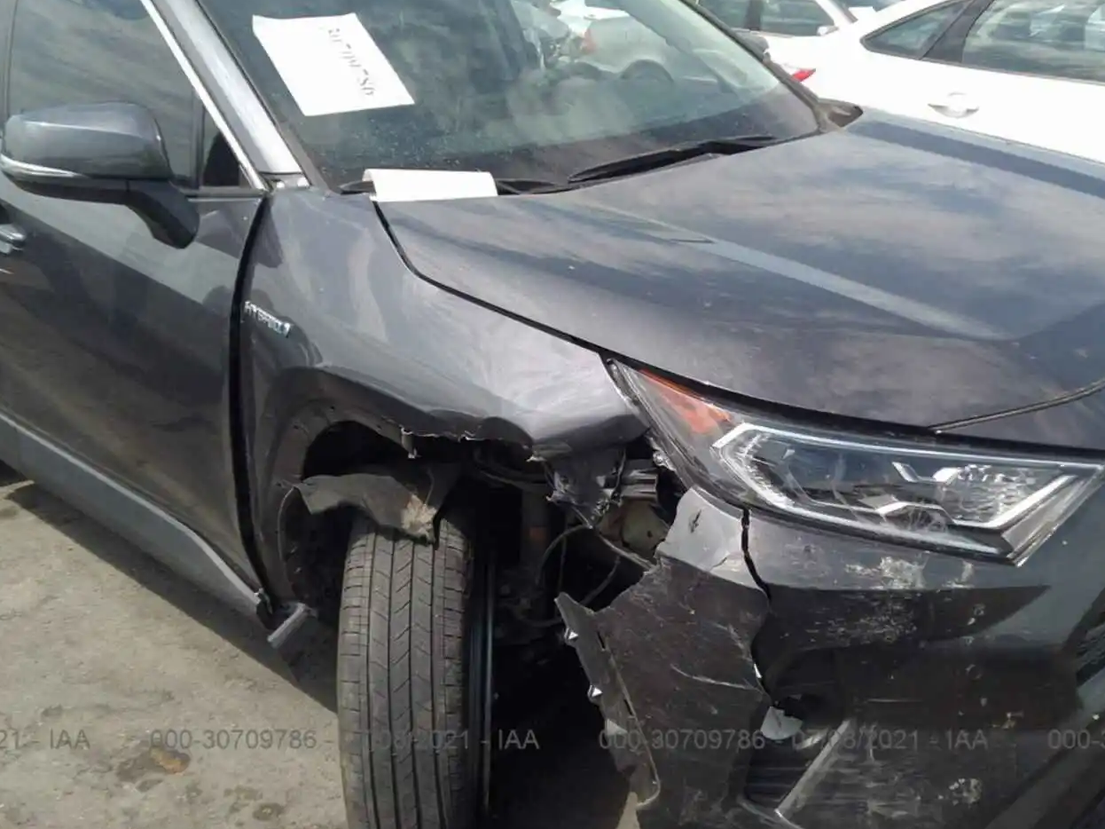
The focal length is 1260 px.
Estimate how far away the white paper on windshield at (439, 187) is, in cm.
235.2
